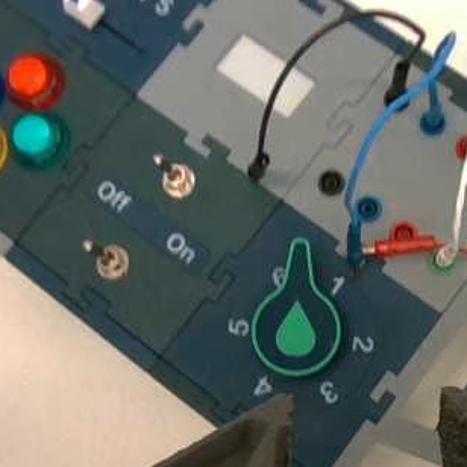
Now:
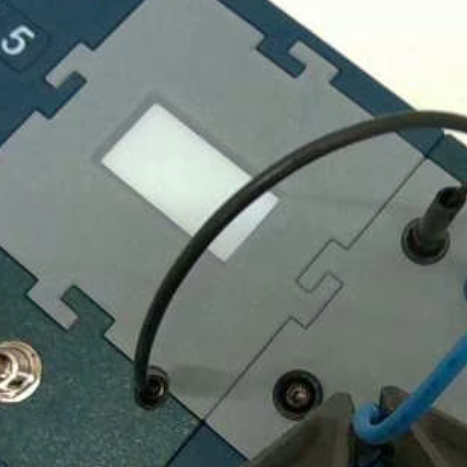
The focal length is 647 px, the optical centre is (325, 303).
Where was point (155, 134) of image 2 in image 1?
[244, 51]
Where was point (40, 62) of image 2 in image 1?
[177, 16]
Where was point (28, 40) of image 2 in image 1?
[170, 4]
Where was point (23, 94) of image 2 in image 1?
[170, 35]
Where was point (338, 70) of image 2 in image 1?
[344, 8]
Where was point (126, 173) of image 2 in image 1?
[230, 74]
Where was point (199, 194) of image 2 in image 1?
[271, 82]
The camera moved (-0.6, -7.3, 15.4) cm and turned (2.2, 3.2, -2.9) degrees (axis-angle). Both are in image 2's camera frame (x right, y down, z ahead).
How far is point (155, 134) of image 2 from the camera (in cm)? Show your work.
In image 1: (244, 51)
Lens distortion: small
Corrected for the turn = (244, 51) rotated by (-2.2, -3.2, 2.9) degrees = (221, 73)
Disparity in x = 221 − 155 = 66 px
Pixels from centre = 221 − 325 = -104 px
Depth = (focal length × move right − pixels from centre × move ahead) ÷ disparity = (647 × (-0.6) − (-104) × 15.4) ÷ 66 = (-388.2 − (-1601.6)) ÷ 66 = 1213.4 ÷ 66 = 18.4 cm
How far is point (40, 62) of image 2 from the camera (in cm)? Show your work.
In image 1: (177, 16)
Lens distortion: small
Corrected for the turn = (177, 16) rotated by (-2.2, -3.2, 2.9) degrees = (155, 34)
Disparity in x = 155 − 40 = 115 px
Pixels from centre = 155 − 325 = -170 px
Depth = (focal length × move right − pixels from centre × move ahead) ÷ disparity = (647 × (-0.6) − (-170) × 15.4) ÷ 115 = (-388.2 − (-2618)) ÷ 115 = 2229.8 ÷ 115 = 19.4 cm
